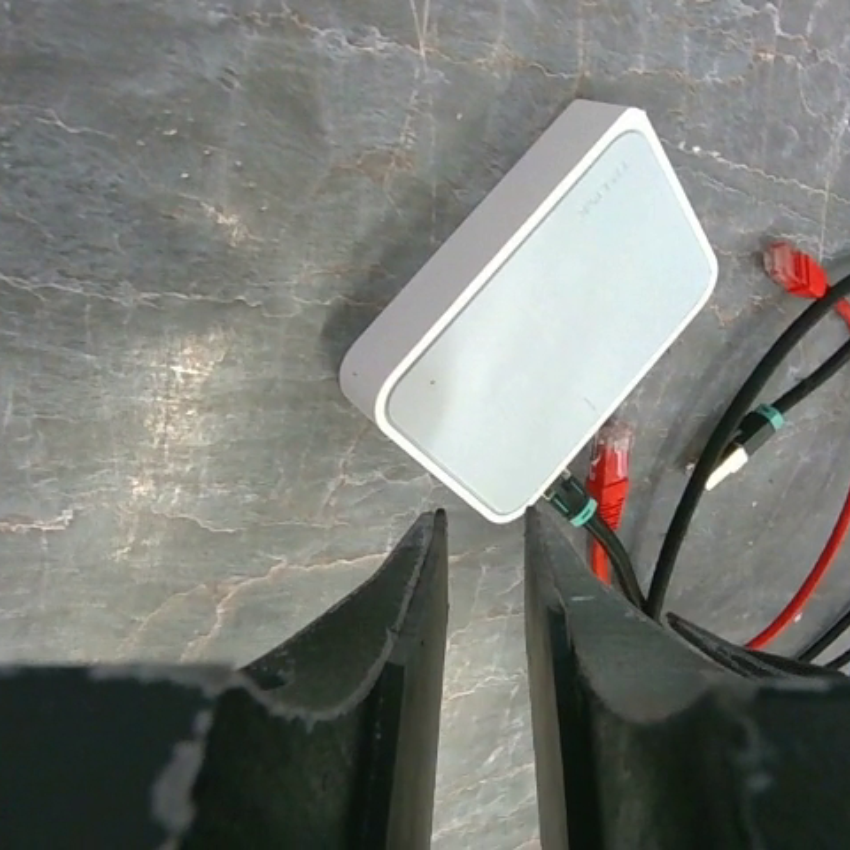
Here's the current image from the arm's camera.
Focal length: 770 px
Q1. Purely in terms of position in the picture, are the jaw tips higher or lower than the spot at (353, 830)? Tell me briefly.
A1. The jaw tips are higher in the picture.

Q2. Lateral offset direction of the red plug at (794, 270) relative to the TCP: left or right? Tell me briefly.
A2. Hmm, right.

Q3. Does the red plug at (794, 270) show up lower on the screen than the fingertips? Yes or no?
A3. No.

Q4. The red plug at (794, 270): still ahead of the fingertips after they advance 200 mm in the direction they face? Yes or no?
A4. no

